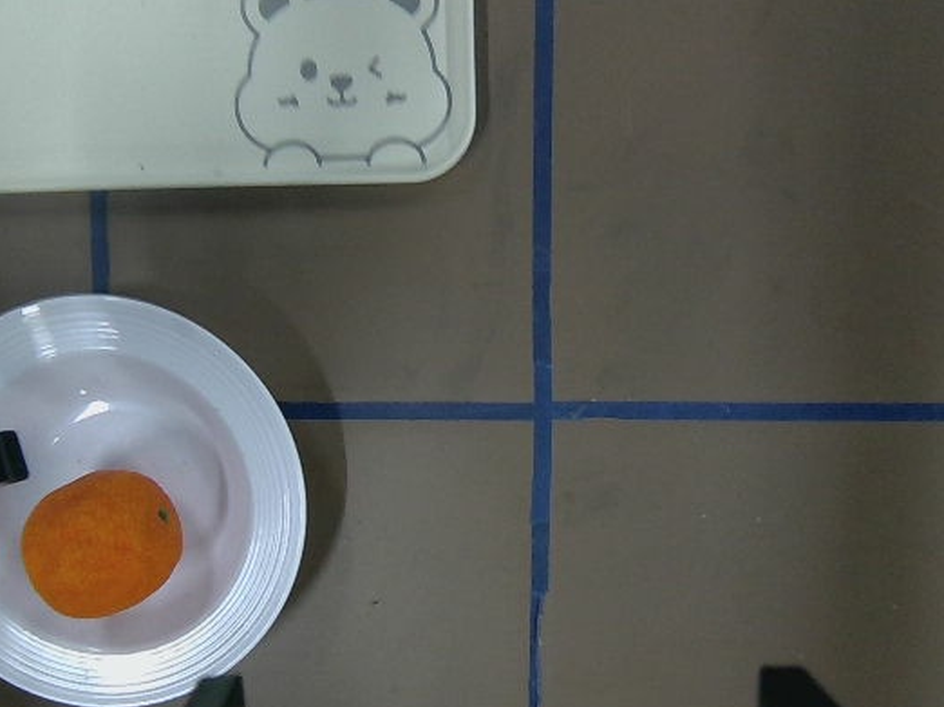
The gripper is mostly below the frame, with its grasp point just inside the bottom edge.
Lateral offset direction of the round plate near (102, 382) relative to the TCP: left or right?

left

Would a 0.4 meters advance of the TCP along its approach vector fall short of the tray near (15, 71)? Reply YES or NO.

NO

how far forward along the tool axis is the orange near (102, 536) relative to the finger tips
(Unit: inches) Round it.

around 10 inches

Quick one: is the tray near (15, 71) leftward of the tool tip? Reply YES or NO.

YES

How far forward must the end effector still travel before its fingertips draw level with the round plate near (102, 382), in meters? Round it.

around 0.30 meters

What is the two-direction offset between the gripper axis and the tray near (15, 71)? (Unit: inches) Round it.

left: 10 inches / up: 8 inches

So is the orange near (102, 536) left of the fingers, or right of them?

left

